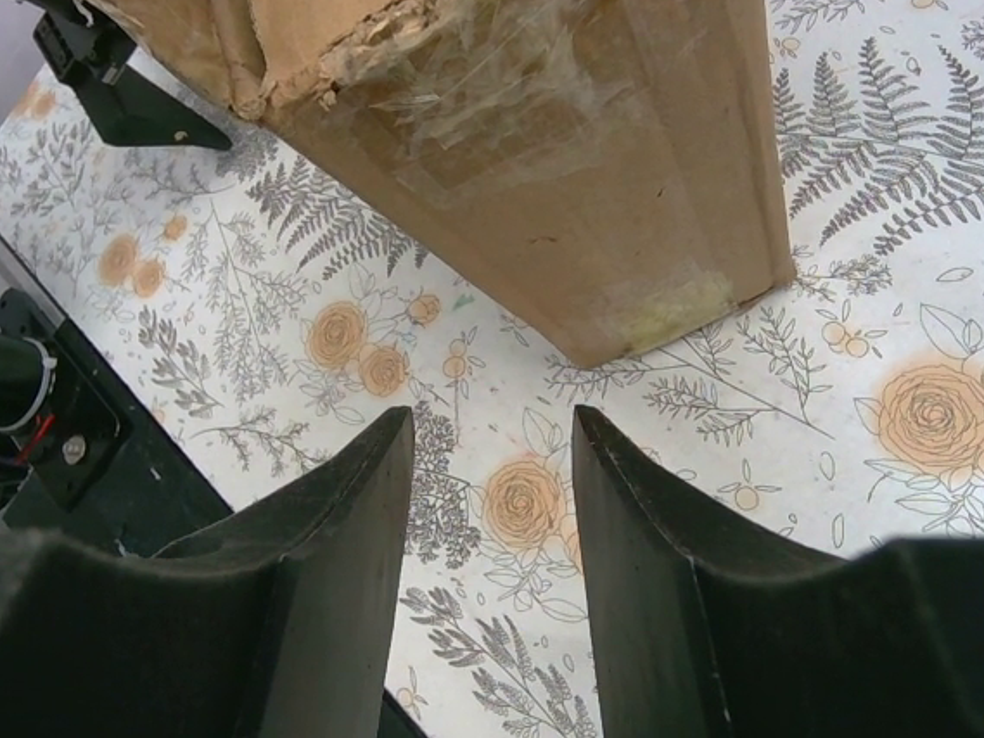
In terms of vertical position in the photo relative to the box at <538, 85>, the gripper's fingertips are further down.
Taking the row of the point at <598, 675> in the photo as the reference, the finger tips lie above it.
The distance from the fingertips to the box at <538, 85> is 72 millimeters.
